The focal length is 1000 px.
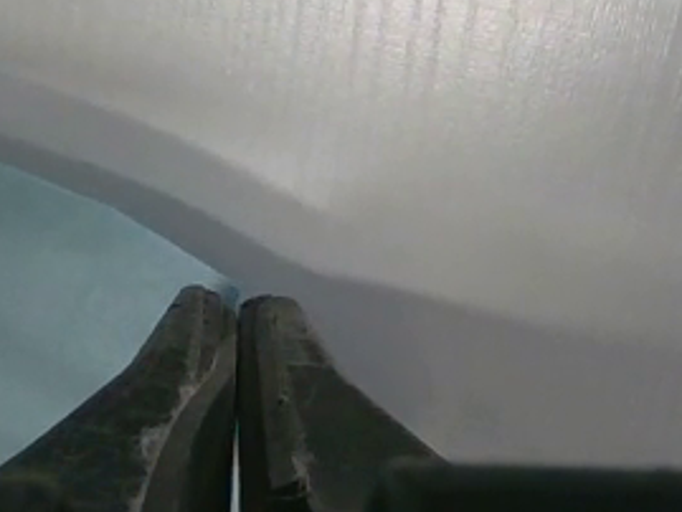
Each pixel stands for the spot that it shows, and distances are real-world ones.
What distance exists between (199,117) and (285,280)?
0.107ft

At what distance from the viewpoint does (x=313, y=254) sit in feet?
0.57

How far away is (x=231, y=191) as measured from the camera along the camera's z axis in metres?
0.18

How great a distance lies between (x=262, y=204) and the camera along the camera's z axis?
17.5cm

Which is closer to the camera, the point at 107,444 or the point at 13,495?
the point at 13,495

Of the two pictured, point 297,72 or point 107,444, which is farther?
point 297,72

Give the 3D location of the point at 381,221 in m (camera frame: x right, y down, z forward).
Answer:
(0.007, -0.006, 0.169)

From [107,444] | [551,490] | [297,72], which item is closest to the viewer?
[551,490]

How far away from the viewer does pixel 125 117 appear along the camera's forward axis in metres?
0.18

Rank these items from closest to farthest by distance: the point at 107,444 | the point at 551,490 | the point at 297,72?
the point at 551,490 → the point at 107,444 → the point at 297,72

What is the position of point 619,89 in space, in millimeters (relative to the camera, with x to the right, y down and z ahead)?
(42, -26, 154)

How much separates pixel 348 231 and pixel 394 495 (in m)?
0.14

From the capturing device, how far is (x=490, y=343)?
168 mm

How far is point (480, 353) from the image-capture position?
16.8cm

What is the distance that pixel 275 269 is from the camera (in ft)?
0.58

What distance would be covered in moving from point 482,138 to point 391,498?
0.13 m

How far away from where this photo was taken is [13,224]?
0.631ft

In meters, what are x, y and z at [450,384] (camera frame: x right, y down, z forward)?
(0.018, 0.021, 0.171)

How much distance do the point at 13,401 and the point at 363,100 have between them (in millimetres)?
97

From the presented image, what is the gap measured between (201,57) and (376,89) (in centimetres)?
3.3

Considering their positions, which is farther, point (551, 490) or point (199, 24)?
point (199, 24)

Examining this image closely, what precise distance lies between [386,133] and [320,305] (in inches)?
1.27

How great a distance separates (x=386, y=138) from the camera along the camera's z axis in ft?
0.55
